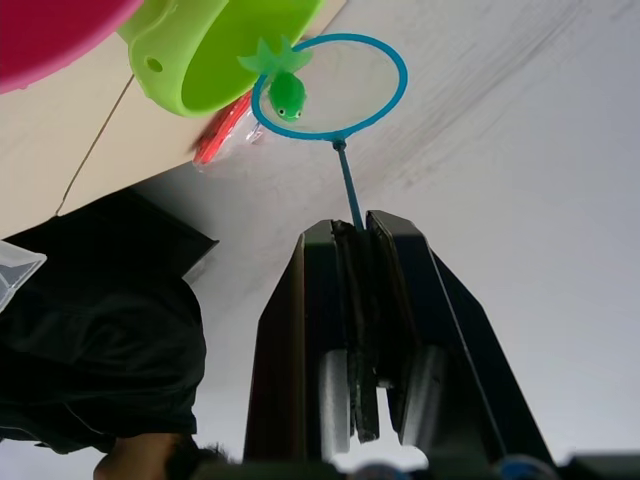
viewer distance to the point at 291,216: 853 millimetres
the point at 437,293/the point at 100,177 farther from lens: the point at 100,177
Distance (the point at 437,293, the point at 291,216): 794 millimetres
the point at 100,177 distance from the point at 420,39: 517 millimetres
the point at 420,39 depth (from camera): 625 millimetres
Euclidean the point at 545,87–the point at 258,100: 609 millimetres
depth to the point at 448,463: 60 millimetres
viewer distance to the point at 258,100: 166 millimetres
